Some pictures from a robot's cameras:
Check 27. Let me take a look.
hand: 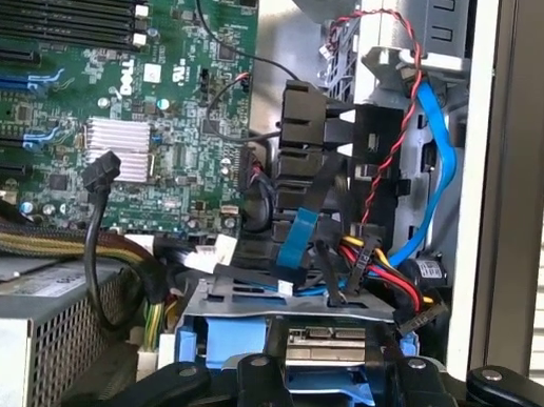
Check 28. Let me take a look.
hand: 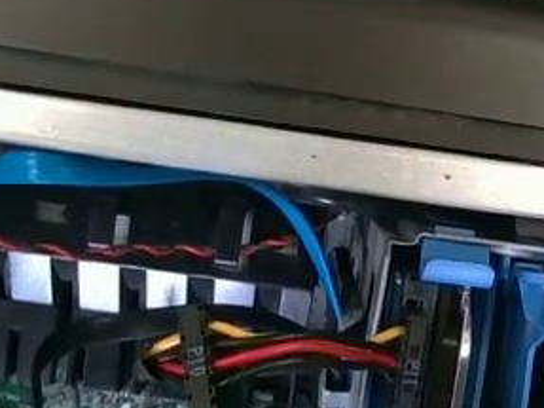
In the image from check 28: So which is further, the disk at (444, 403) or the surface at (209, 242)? The surface at (209, 242).
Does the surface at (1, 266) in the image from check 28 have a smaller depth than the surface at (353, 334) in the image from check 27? Nope.
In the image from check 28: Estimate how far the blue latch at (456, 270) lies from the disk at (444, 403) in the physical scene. 3.6 centimeters.
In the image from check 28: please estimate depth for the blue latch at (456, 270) 16.5 centimeters.
